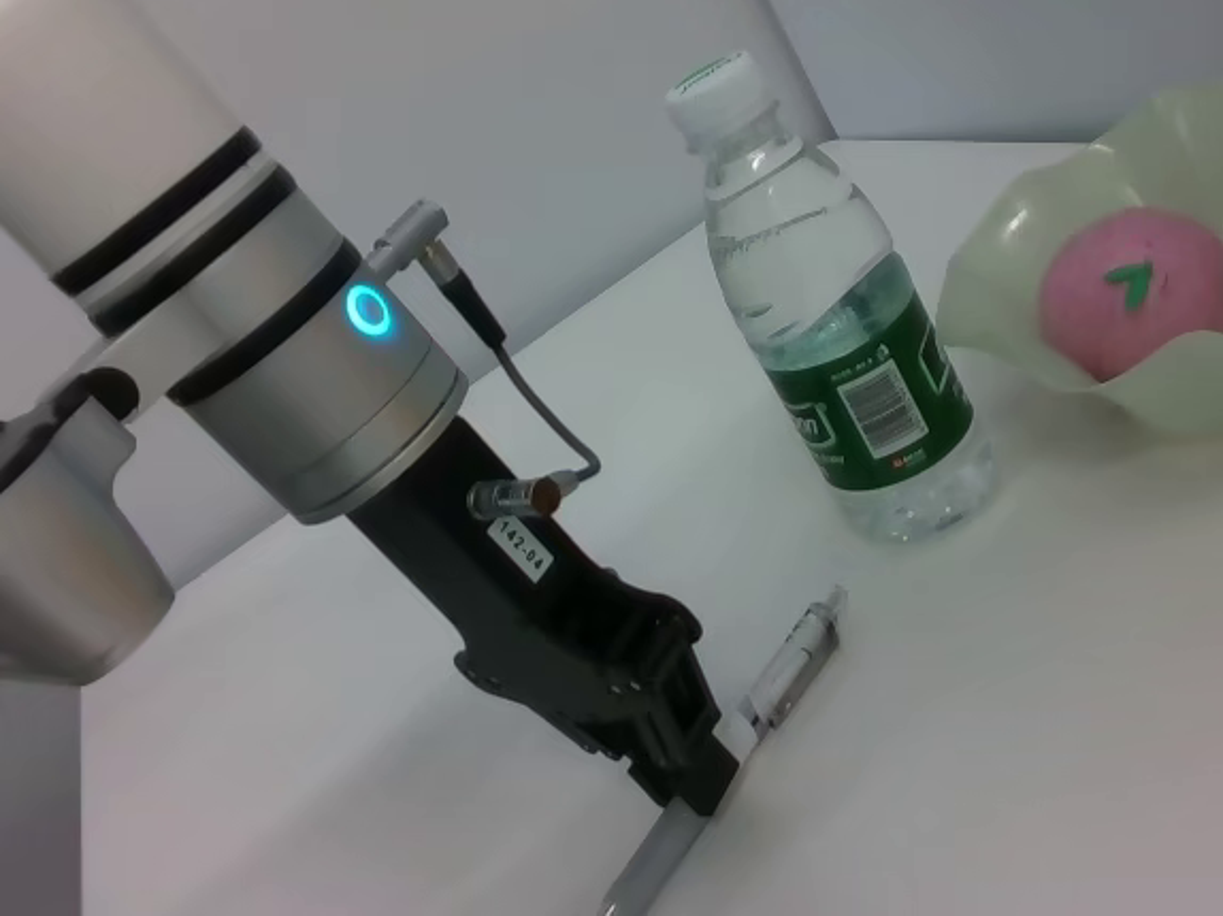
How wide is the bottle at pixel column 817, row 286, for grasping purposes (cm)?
around 5.8cm
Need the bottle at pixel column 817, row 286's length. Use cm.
around 17.7cm
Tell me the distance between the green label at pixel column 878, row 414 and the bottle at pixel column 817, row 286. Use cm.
around 4.9cm
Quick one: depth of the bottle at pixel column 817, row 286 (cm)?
around 41.3cm
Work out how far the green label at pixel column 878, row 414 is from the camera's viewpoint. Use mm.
around 429mm
